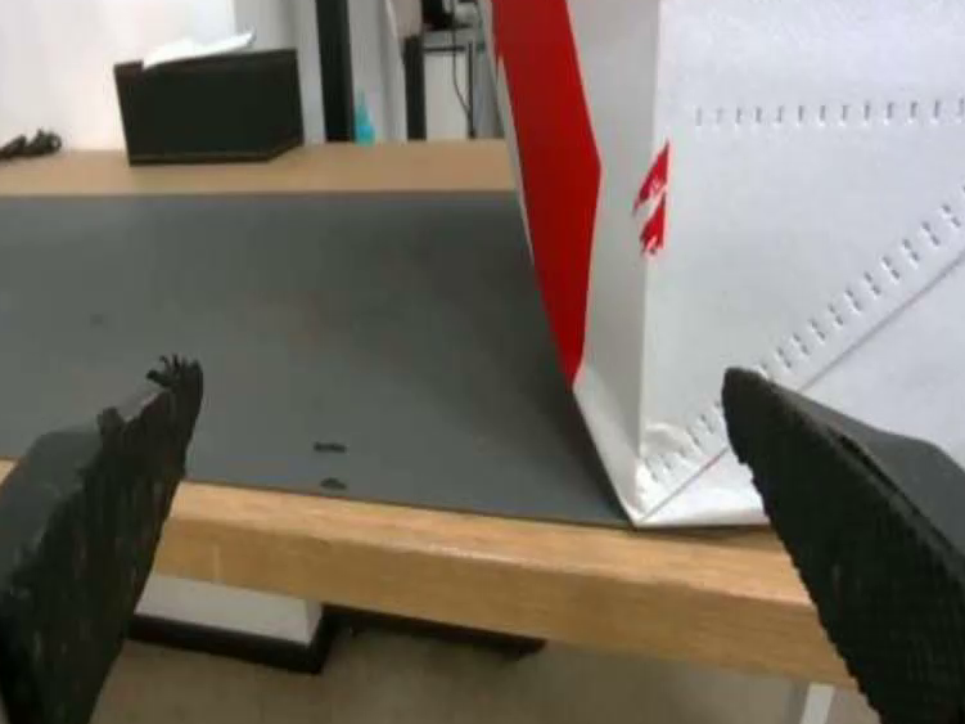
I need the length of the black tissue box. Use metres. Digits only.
0.229
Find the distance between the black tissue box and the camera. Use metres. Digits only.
0.776
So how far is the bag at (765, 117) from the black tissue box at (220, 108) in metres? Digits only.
0.711
